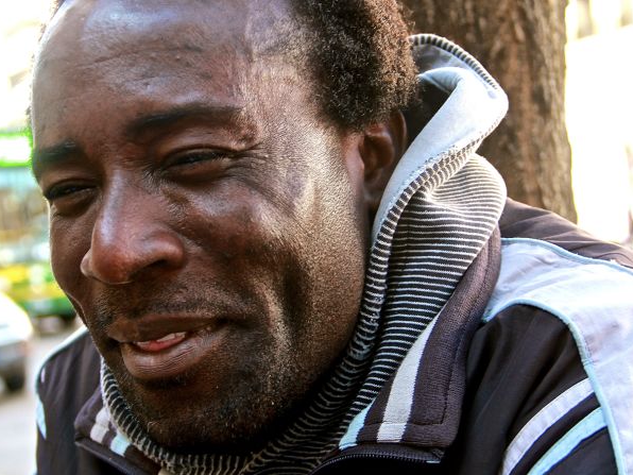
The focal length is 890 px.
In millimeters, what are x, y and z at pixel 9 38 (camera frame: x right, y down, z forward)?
(-12366, -7989, 35601)

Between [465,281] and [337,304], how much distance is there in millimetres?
235

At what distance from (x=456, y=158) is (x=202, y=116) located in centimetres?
50

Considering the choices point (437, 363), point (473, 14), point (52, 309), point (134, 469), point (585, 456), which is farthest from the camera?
point (52, 309)

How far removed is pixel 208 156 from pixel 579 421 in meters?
0.74

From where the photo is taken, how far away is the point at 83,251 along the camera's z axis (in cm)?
164

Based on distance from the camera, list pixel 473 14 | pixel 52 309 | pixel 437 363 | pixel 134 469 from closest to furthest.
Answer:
pixel 437 363
pixel 134 469
pixel 473 14
pixel 52 309

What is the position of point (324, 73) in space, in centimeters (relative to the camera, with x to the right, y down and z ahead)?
(2, -31, 172)

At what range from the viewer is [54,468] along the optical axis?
208 cm

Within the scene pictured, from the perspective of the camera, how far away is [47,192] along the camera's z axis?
1.69 m

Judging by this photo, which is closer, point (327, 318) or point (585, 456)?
point (585, 456)

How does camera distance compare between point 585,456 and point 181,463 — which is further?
point 181,463

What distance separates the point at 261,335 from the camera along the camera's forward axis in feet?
5.04

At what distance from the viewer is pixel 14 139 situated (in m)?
16.8

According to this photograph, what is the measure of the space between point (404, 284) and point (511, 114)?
1.01 m

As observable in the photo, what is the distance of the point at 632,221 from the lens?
1889 centimetres

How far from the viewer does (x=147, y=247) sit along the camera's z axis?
1476 mm

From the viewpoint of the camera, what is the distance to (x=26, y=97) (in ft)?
6.69

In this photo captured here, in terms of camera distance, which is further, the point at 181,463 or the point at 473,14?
the point at 473,14

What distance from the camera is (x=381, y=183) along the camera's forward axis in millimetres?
1826

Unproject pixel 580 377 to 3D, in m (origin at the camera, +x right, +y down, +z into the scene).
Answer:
(0.38, 0.20, 1.31)

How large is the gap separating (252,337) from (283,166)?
31 cm

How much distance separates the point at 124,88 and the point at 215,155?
19cm
